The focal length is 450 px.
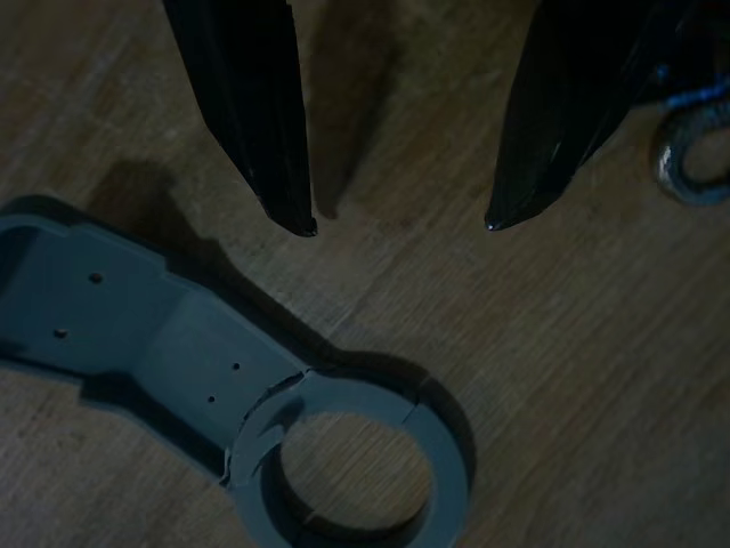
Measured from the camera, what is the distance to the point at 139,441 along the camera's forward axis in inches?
5.52

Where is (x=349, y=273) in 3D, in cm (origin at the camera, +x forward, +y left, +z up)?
(12.4, 0.4, 0.2)

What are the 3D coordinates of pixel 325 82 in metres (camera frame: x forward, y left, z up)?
(0.114, 0.010, 0.051)

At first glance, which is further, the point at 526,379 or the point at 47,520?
the point at 47,520

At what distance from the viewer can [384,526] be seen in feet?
0.45

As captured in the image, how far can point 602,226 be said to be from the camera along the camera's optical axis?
0.12 metres

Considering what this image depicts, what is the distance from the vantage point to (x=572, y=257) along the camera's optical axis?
0.388 ft

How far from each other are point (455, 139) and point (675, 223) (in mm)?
61

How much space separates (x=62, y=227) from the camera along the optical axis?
100 mm

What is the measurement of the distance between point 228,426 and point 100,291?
0.05 metres

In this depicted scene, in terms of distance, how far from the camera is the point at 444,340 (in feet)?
0.41

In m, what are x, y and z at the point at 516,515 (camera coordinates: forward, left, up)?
(0.133, -0.045, -0.069)

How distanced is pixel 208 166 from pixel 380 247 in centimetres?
5.1

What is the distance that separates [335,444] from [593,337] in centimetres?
7.8

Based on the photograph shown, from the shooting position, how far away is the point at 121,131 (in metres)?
0.12

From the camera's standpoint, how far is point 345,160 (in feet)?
0.39

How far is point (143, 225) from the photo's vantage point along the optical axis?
0.12 meters

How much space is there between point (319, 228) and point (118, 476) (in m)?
0.10

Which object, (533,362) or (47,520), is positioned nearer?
(533,362)

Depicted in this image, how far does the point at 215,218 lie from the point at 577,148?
90mm
